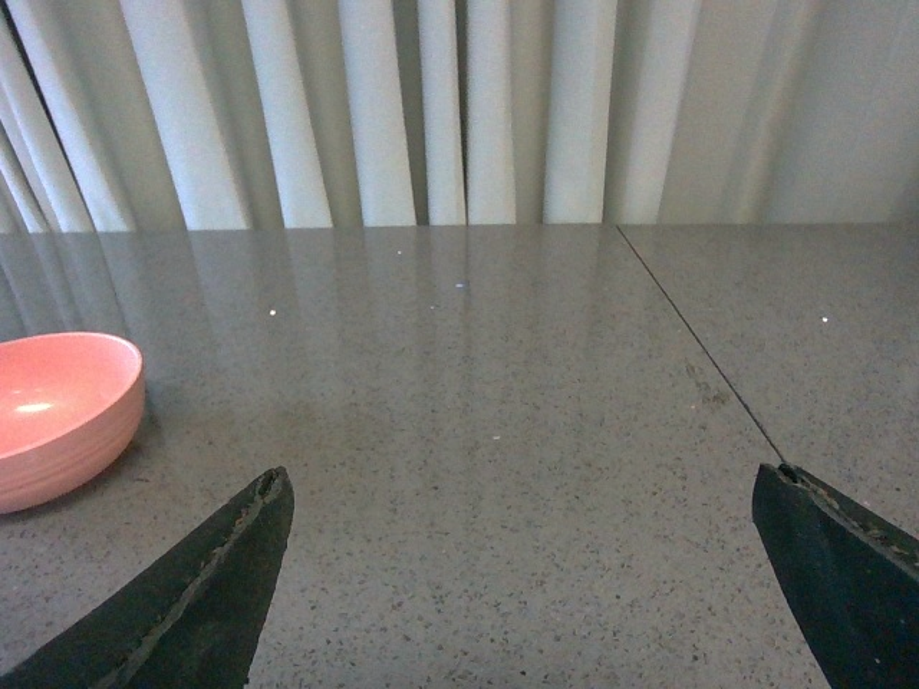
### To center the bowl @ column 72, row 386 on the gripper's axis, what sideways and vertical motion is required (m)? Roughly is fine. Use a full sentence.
The in-plane displacement from the gripper axis to the bowl @ column 72, row 386 amounts to 0.26 m left and 0.14 m down.

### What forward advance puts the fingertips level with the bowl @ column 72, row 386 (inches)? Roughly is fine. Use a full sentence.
The axial distance from the jaws to the bowl @ column 72, row 386 is 9 in.

